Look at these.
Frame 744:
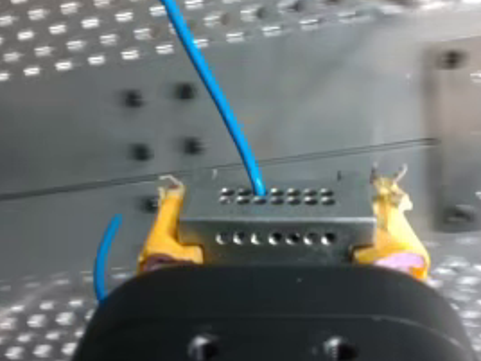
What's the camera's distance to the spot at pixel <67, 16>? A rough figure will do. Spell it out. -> thirty-one centimetres
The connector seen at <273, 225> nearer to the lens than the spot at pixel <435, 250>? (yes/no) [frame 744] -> yes
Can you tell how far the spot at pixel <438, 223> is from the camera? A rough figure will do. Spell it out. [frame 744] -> twenty-eight centimetres
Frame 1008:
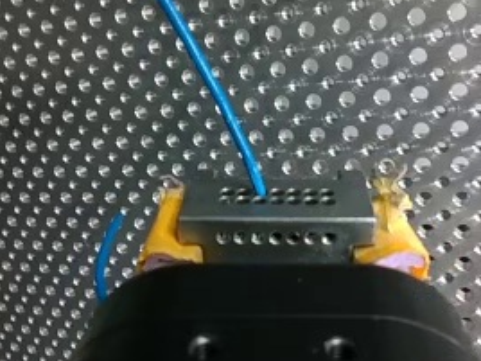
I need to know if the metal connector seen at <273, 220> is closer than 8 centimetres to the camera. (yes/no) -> no
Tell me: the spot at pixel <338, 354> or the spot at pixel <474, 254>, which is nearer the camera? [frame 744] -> the spot at pixel <338, 354>
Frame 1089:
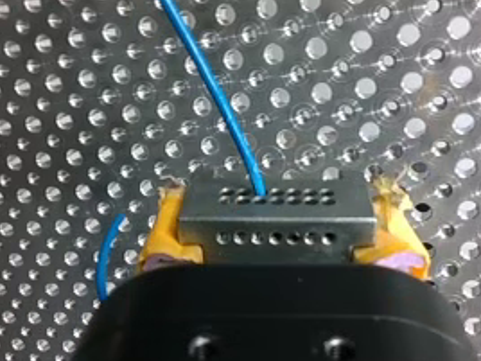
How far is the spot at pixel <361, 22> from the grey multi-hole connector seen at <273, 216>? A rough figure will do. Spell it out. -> fourteen centimetres
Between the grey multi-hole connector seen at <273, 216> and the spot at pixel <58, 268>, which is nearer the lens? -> the grey multi-hole connector seen at <273, 216>
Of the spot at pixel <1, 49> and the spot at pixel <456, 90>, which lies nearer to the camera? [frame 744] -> the spot at pixel <456, 90>
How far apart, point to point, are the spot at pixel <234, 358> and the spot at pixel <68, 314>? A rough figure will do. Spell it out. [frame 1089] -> twenty-nine centimetres
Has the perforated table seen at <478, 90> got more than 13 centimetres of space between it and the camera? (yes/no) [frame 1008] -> yes
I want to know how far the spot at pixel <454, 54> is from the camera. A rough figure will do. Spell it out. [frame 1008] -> twenty-seven centimetres
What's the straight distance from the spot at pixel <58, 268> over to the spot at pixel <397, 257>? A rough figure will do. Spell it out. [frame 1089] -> twenty-six centimetres
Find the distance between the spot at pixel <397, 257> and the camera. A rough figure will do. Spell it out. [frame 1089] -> twelve centimetres
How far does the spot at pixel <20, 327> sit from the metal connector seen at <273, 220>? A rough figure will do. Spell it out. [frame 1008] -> forty-three centimetres
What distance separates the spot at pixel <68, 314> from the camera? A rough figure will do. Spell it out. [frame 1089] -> thirty-four centimetres
